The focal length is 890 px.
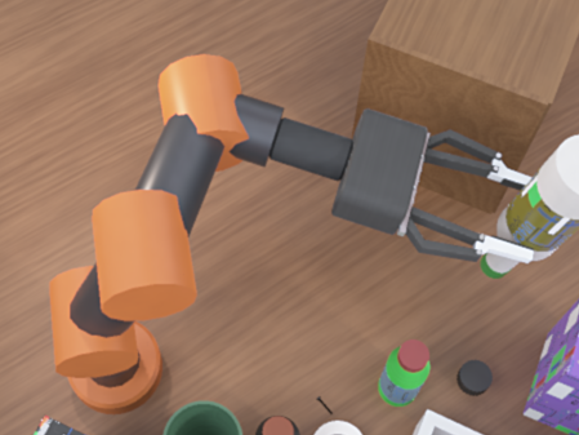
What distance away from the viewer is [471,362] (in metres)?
0.99

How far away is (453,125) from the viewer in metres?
0.97

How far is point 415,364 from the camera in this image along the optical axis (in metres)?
0.88

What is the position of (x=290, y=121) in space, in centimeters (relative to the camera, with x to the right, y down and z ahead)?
(0.1, -8.9, 82.8)

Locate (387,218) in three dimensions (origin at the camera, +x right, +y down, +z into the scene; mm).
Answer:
(89, 1, 808)

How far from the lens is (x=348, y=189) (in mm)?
798

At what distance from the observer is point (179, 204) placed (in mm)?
743

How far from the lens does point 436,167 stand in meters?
1.05

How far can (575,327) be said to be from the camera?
88.6cm

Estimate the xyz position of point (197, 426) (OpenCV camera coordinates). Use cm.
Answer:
(-9.6, 21.7, 92.9)

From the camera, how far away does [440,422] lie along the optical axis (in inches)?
35.62

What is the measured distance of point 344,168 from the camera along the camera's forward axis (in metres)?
0.82
